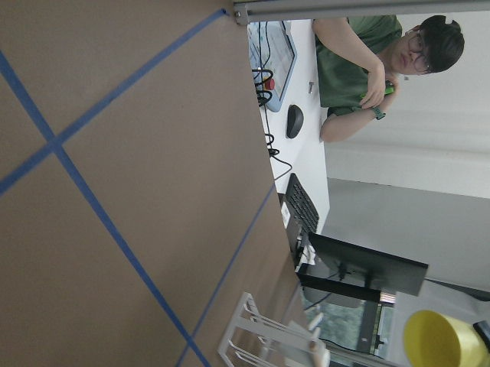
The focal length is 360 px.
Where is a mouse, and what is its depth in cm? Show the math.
Pixel: (295, 114)
Opposite edges: (293, 138), (296, 105)
Apparent span = √((296 - 293)² + (138 - 105)²) = 33 px
Real span ≈ 10.5 cm
Depth = focal length · real span / apparent span = 360 · 10.5 / 33 = 114.5 cm
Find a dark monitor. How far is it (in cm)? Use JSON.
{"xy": [385, 271], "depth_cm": 104.9}
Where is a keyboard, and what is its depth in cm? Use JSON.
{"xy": [305, 213], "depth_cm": 136.9}
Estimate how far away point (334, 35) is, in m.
1.197
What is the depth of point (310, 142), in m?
1.386
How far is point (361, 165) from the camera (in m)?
2.441
